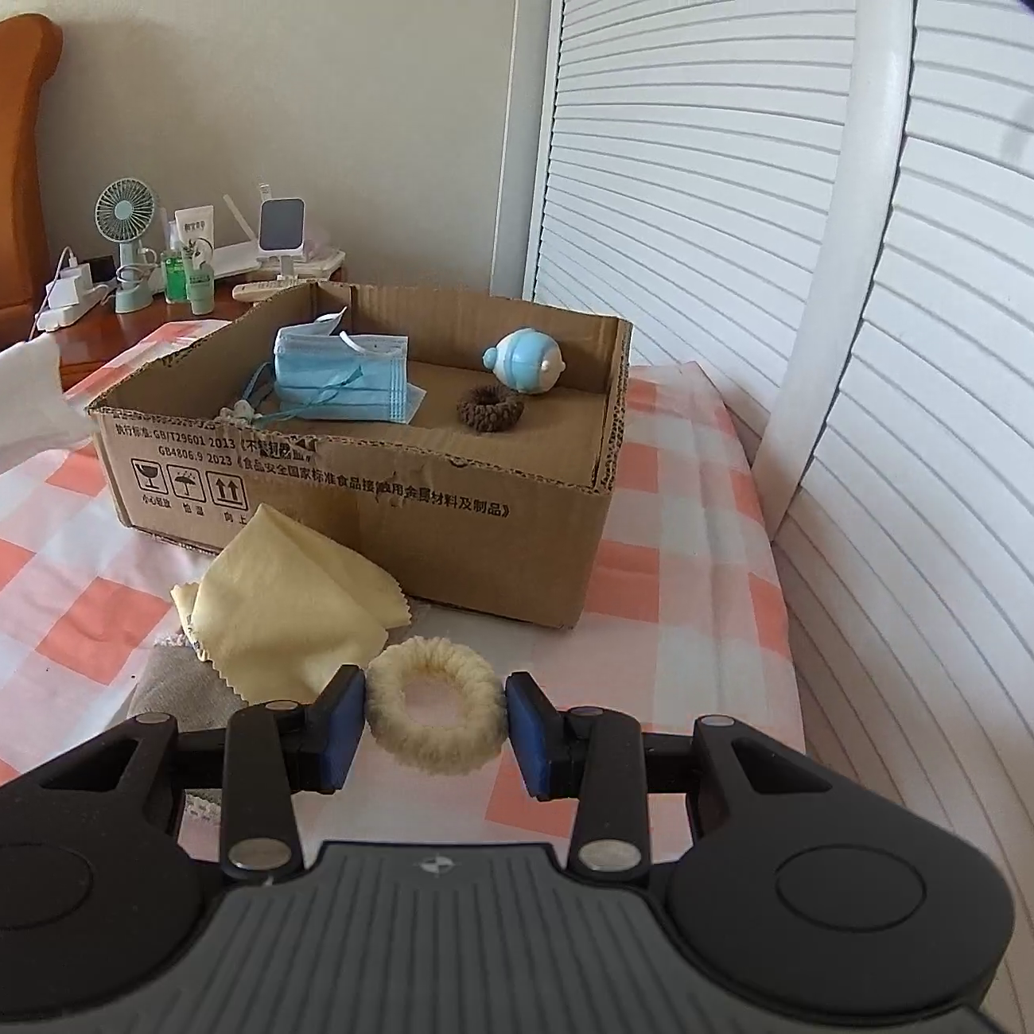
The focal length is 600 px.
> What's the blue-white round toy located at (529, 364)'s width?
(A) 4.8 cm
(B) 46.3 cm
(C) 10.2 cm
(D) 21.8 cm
(A) 4.8 cm
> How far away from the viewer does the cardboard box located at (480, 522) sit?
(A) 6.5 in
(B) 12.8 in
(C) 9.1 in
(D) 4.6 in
(C) 9.1 in
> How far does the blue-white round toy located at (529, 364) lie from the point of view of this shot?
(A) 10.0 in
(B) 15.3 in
(B) 15.3 in
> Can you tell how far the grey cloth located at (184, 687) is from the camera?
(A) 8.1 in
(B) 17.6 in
(A) 8.1 in
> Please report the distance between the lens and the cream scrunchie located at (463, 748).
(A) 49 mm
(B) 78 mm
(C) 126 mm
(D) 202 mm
(C) 126 mm
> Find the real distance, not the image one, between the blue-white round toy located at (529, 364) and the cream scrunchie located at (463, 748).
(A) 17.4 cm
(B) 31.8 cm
(B) 31.8 cm
